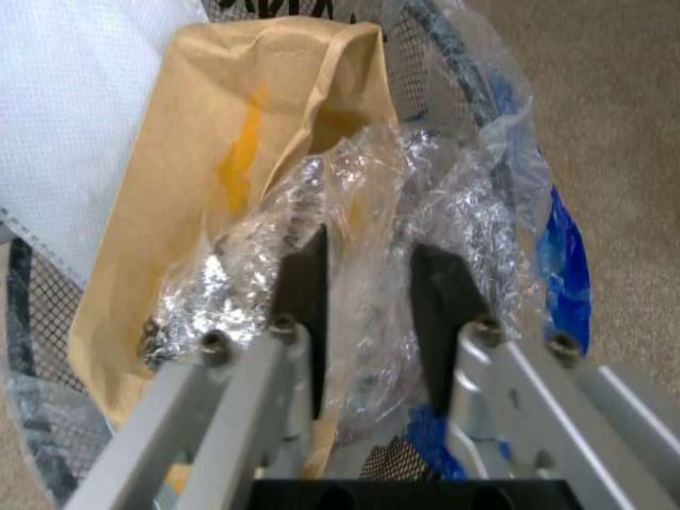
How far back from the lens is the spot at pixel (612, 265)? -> Depth: 41.2 centimetres.
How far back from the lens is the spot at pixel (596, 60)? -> Depth: 51.5 centimetres.
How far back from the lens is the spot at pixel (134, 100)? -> Depth: 17.8 centimetres.
